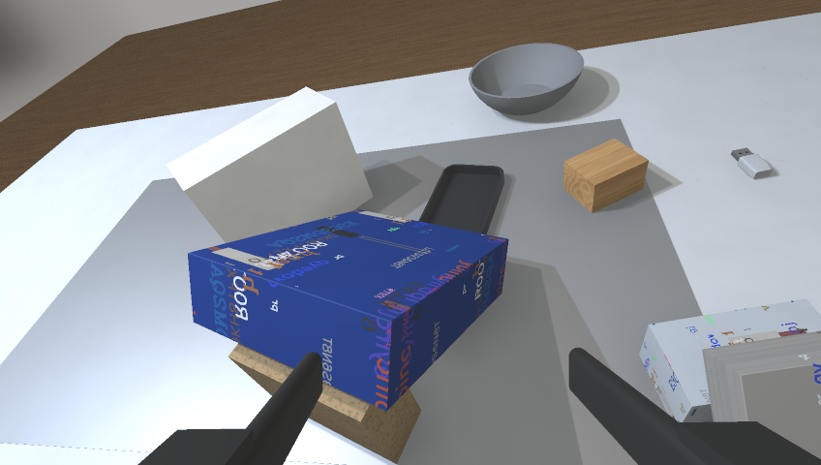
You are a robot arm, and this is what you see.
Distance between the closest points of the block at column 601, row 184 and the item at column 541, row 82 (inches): 3.6
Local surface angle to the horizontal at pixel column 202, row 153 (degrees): 0
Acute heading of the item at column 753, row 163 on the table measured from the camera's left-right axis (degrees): 88
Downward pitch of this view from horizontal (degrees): 44
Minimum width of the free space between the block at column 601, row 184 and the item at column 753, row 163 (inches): 3.1
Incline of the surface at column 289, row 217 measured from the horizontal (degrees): 90
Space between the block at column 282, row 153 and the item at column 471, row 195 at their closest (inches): 2.8
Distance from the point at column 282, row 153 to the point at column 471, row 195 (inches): 7.0
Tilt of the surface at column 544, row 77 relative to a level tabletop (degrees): 42
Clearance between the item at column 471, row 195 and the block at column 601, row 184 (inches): 2.2
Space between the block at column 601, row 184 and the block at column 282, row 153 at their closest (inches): 7.5
